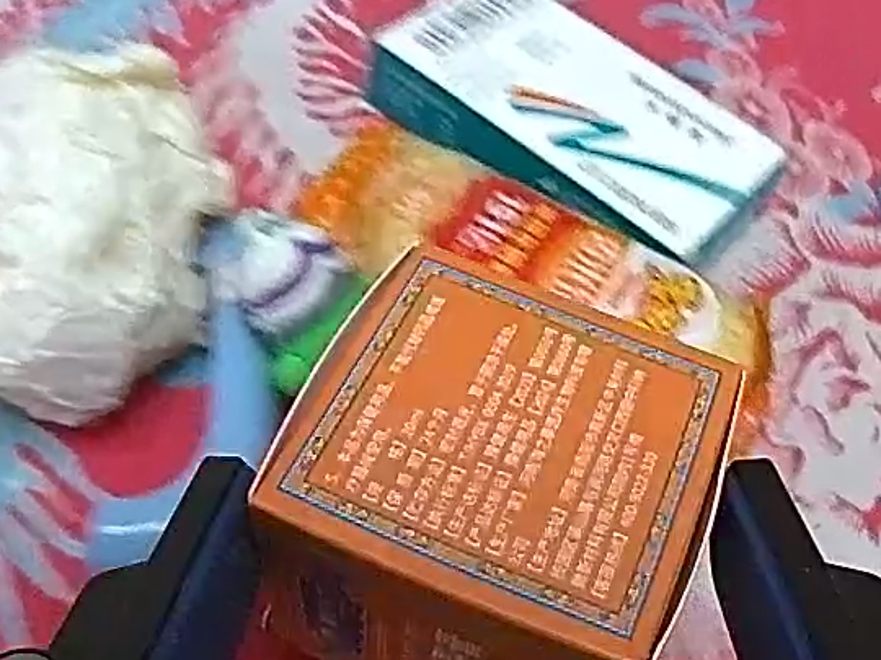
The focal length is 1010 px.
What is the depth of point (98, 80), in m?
0.163
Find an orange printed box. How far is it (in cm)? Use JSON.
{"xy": [486, 491], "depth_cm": 11.0}
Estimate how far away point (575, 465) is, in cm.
11.3
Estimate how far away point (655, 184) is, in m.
0.213
